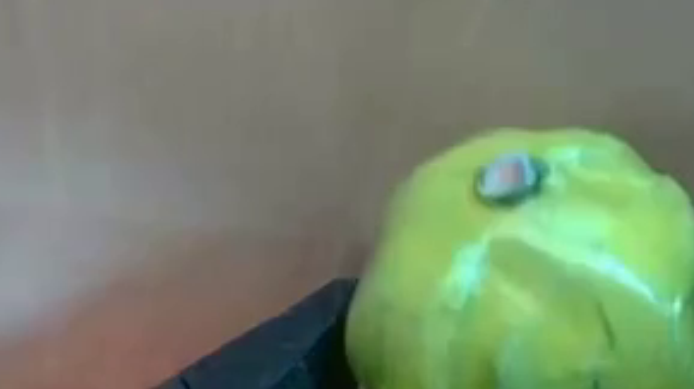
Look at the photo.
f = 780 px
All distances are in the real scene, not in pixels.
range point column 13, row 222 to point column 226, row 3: 46 millimetres
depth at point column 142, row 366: 137 millimetres
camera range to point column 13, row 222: 118 millimetres
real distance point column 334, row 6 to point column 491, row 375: 50 millimetres
